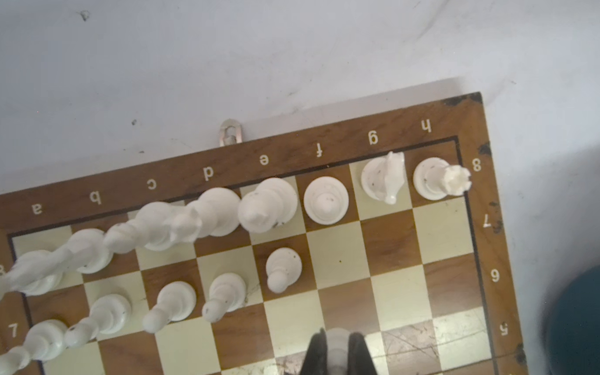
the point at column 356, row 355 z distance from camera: 3.2 in
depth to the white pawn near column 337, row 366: 3.2 in
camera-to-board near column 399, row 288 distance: 5.3 in
